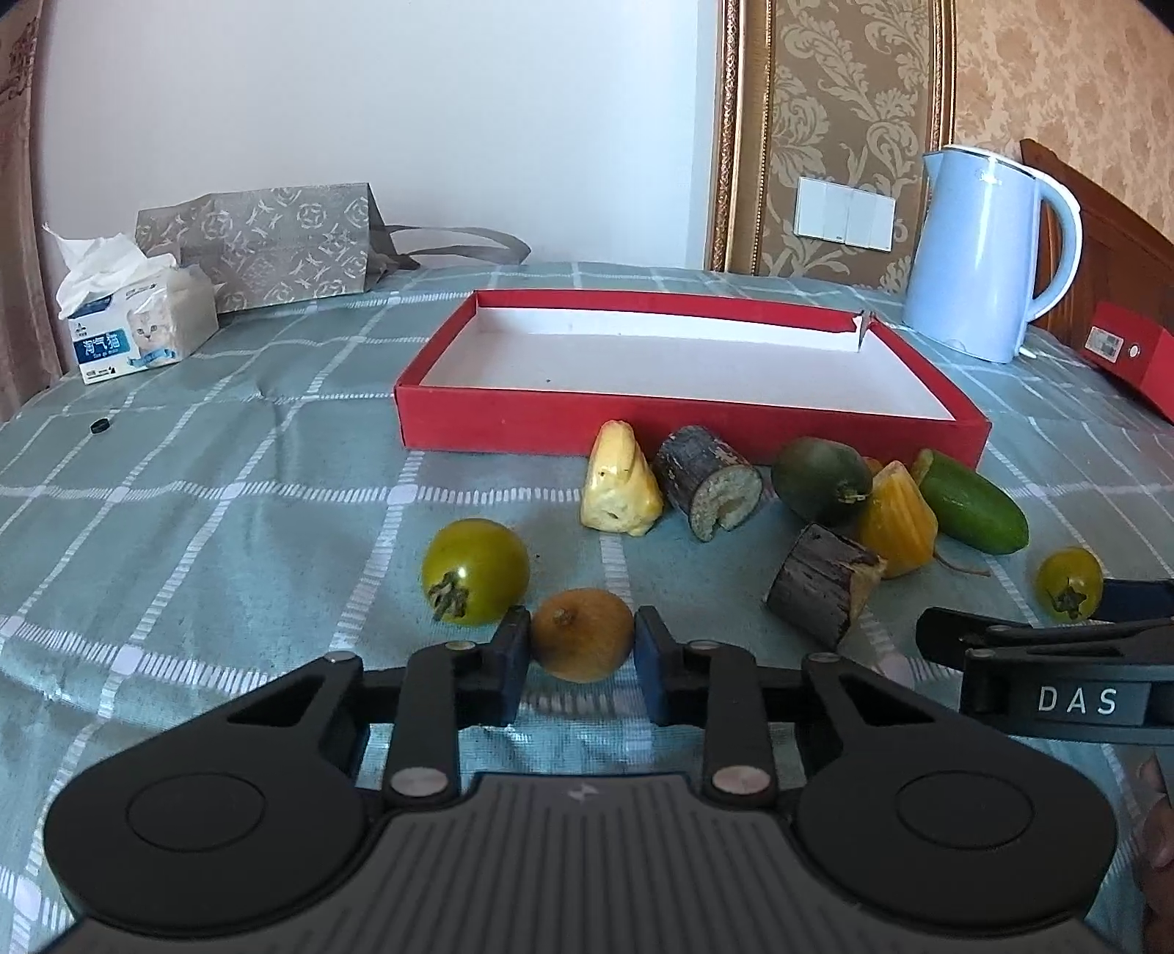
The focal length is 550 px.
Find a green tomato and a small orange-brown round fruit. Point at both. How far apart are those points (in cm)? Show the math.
Green tomato: pixel (475, 571), depth ≈ 15.6 cm
Small orange-brown round fruit: pixel (582, 635), depth ≈ 13.6 cm
Offset across the image ≈ 3.3 cm
Depth offset = 15.6 − 13.6 = 2.0 cm
Straight-line distance = √(offset across the image² + depth offset²) = √(3.3² + 2.0²) = 3.9 cm
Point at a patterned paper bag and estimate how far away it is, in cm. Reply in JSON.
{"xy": [272, 243], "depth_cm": 45.6}
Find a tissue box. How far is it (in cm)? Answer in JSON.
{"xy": [140, 323], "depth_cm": 34.7}
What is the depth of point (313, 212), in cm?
45.1
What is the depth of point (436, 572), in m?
0.16
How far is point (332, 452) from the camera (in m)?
0.26
